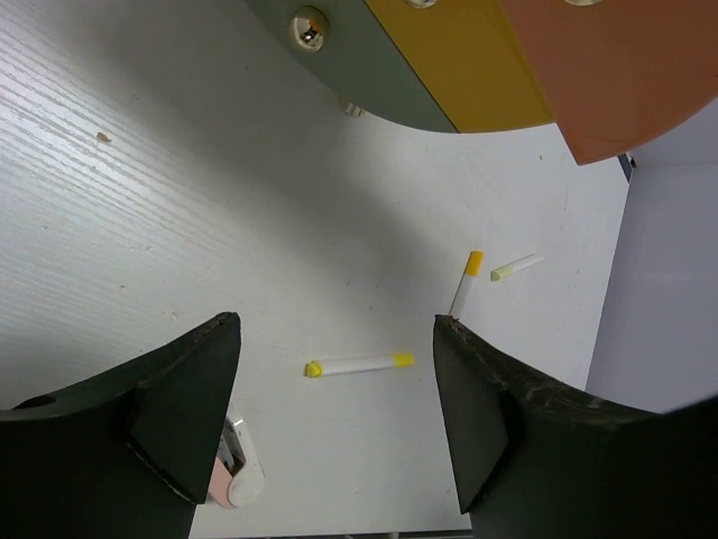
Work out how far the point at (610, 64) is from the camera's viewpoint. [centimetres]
16.1 centimetres or so.
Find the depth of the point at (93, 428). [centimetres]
Around 6.7 centimetres.
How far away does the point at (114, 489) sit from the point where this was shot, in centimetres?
Its depth is about 7.3 centimetres.
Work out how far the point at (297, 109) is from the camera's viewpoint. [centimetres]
Its depth is about 31.1 centimetres.
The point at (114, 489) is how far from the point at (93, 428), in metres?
That's roughly 0.014 metres.
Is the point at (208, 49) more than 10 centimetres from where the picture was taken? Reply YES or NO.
YES
